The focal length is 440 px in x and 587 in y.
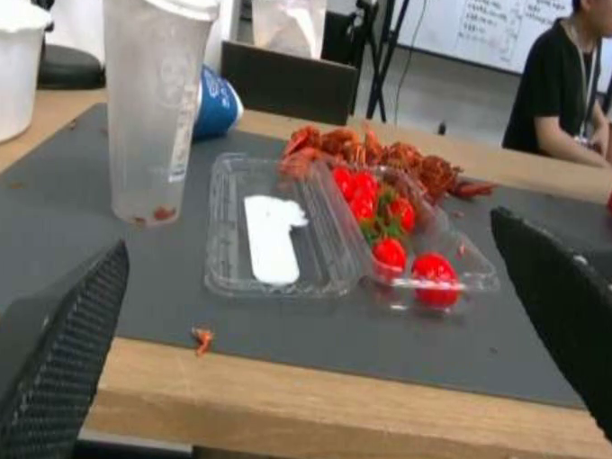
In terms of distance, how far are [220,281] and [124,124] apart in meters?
0.118

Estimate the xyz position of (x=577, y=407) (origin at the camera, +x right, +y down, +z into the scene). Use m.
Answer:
(0.165, 0.081, 0.284)

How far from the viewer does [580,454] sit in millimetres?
253

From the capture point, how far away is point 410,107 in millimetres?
2858

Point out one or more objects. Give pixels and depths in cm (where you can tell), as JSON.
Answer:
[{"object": "blue-and-white paper cup", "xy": [216, 105], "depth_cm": 50.5}, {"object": "clear white-lidded cup", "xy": [154, 70]}]

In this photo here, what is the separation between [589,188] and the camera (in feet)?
2.559

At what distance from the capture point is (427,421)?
0.245m

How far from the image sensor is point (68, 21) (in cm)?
74.2

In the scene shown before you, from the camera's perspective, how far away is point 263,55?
696 mm

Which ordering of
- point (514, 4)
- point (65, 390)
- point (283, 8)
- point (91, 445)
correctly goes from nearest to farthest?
1. point (65, 390)
2. point (283, 8)
3. point (91, 445)
4. point (514, 4)

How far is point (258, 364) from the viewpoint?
0.809ft

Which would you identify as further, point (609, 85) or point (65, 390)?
point (609, 85)

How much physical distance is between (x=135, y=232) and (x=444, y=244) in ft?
0.834

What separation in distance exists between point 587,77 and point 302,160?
75.54 inches

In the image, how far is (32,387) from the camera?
72 millimetres

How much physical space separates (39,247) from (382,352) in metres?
0.233

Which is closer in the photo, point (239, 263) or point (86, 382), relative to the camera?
point (86, 382)

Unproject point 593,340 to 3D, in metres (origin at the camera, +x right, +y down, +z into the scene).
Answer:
(0.056, 0.016, 0.091)
